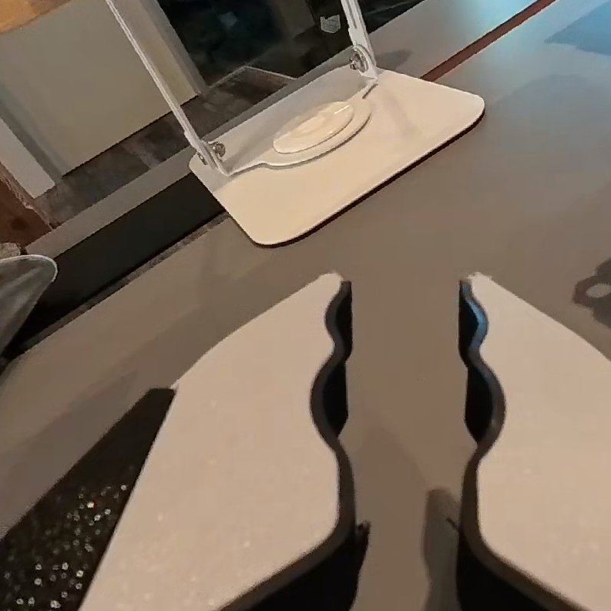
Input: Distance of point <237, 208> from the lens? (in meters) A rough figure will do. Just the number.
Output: 0.42
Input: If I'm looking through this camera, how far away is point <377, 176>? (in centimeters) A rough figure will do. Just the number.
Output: 37
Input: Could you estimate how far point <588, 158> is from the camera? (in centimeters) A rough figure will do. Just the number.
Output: 29
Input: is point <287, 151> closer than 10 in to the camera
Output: nope
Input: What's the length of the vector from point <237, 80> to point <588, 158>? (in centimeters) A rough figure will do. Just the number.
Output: 367
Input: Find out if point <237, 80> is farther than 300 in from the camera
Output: nope
